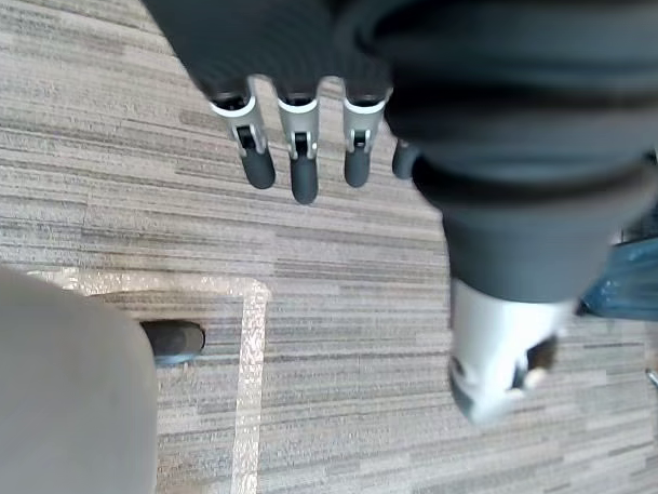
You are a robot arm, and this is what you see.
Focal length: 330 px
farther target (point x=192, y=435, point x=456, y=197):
point x=192, y=435
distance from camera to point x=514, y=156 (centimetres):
6.0
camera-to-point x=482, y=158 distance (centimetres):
6.2
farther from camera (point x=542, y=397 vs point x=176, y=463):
point x=542, y=397
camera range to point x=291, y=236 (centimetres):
63.1
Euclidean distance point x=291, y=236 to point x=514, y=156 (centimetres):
58.1
